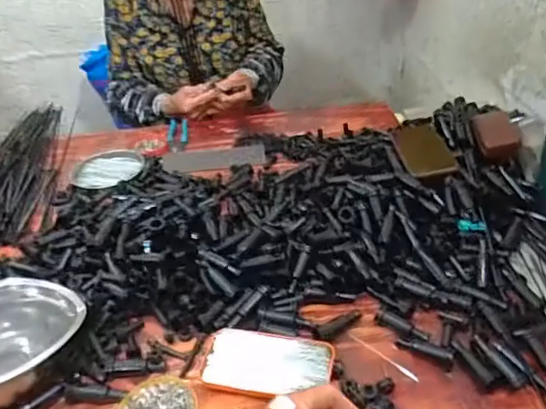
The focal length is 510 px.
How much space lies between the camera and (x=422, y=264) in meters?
0.683

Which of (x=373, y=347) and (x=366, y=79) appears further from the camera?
(x=366, y=79)

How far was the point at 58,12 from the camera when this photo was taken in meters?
1.803

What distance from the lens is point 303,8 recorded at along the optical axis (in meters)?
1.883

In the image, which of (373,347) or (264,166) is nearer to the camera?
(373,347)

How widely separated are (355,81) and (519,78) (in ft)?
3.389

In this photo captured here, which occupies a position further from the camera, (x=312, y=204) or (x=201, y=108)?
(x=201, y=108)

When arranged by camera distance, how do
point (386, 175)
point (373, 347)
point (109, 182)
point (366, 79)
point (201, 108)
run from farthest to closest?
1. point (366, 79)
2. point (201, 108)
3. point (109, 182)
4. point (386, 175)
5. point (373, 347)

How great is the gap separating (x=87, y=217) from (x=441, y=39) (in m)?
1.071

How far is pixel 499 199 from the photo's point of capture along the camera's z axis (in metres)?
0.783

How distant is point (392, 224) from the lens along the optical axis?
729 millimetres

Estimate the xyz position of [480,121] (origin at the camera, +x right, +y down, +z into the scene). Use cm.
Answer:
(37.5, -15.0, 90.4)

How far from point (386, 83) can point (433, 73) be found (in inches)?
20.28

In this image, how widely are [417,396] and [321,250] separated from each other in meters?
0.228

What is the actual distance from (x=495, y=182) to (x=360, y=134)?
0.293 meters

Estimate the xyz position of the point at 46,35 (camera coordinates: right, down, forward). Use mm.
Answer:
(-810, -609, 1836)

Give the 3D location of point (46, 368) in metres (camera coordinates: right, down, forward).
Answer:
(-0.260, 0.188, 0.589)

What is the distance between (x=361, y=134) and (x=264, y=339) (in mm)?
538

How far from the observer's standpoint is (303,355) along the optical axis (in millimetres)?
576

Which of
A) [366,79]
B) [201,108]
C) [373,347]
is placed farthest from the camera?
[366,79]

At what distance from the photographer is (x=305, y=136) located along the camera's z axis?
1.029 m

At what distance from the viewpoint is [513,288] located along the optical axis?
0.647 meters

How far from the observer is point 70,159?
3.502 feet
